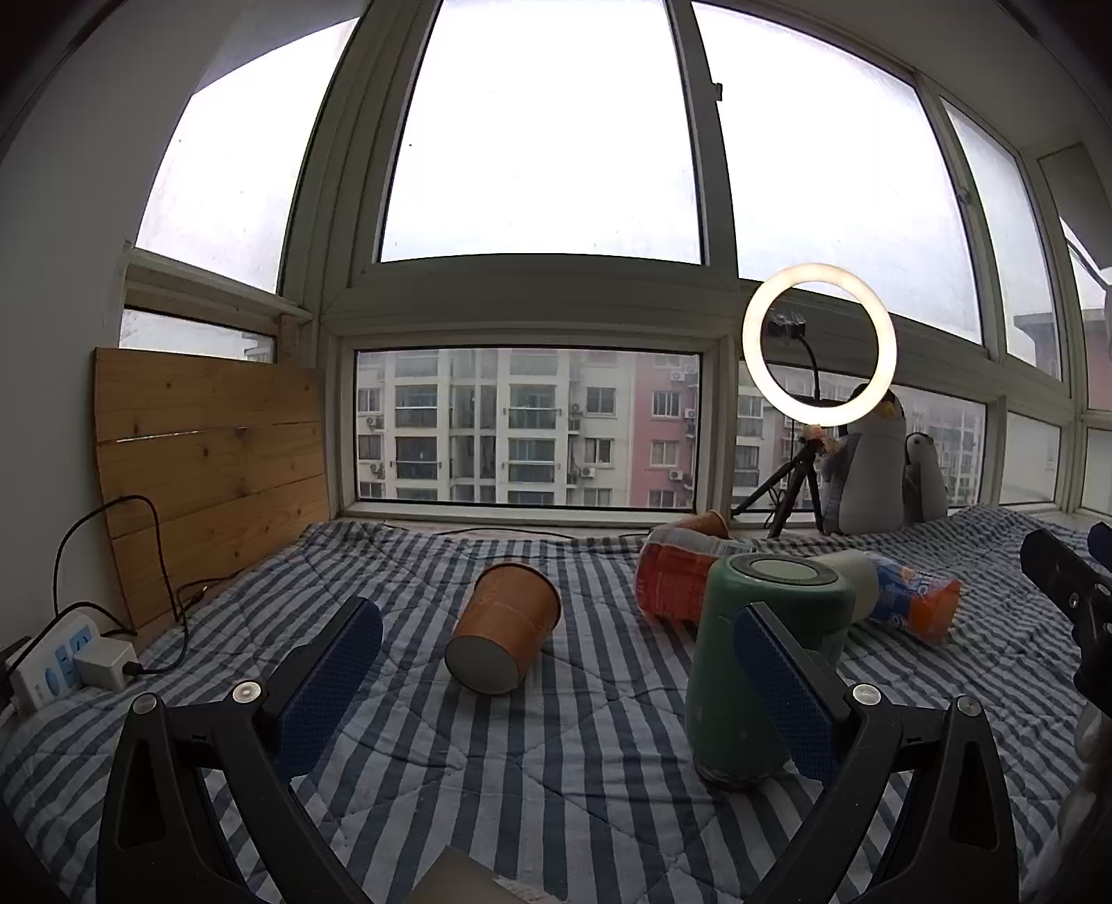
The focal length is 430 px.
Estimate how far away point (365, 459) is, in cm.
76.8
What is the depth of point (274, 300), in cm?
52.8
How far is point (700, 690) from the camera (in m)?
0.180
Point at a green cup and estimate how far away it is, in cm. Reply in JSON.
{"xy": [724, 672], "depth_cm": 16.8}
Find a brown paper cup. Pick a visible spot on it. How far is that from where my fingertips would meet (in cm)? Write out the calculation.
Where the fingertips would meet: at (557, 585), depth ≈ 13.1 cm
Brown paper cup: at (504, 637), depth ≈ 25.8 cm
Ahead = object depth - fingertip depth = 25.8 - 13.1 = 12.7 cm
Right of the fingertips ≈ -3.4 cm
Down from the fingertips ≈ 6.9 cm
Total distance = √(ahead² + right² + down²) = √(12.7² + (-3.4)² + 6.9²) = 14.8 cm
